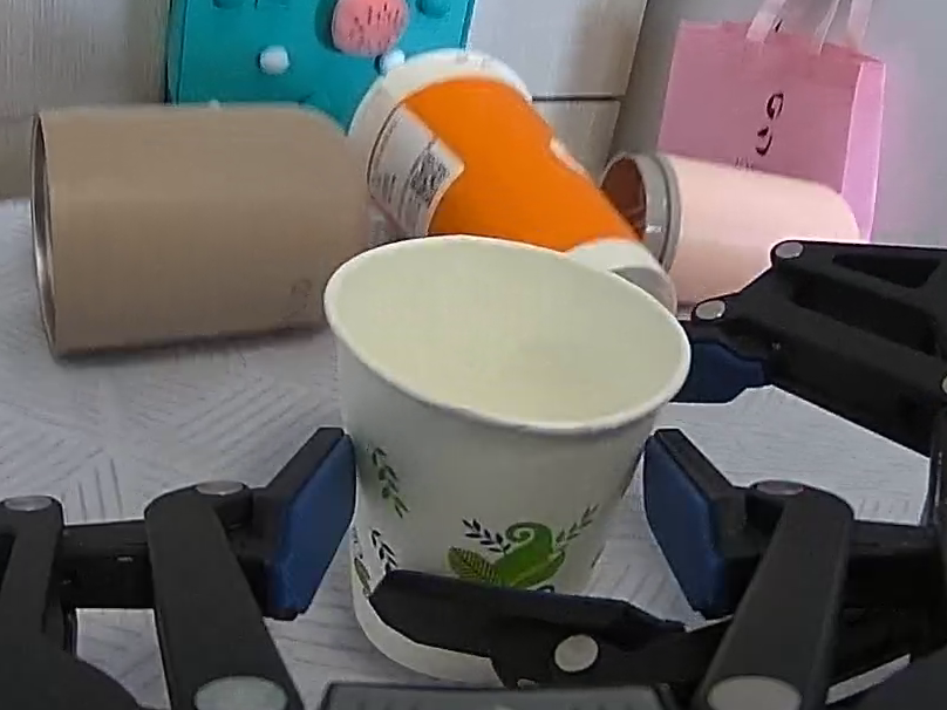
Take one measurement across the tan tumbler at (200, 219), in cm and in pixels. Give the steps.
True span ≈ 7.3 cm
Edge pixels: (191, 107), (210, 337)
Span in the image = √((210 − 191)² + (337 − 107)²) = 231 px
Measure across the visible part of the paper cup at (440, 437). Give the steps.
True span ≈ 5.5 cm
Edge pixels: (340, 389), (609, 518)
Span in the image = √((609 − 340)² + (518 − 389)²) = 298 px
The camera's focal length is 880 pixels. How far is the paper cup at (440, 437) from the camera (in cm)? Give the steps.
Distance from the camera = focal length × true span / span in the image = 880 × 5.5 / 298 = 16.2 cm
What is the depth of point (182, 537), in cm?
9.0
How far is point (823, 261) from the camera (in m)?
0.191
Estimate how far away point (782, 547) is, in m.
0.089
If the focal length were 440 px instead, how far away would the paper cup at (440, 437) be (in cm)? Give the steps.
Distance from the camera = focal length × true span / span in the image = 440 × 5.5 / 298 = 8.1 cm
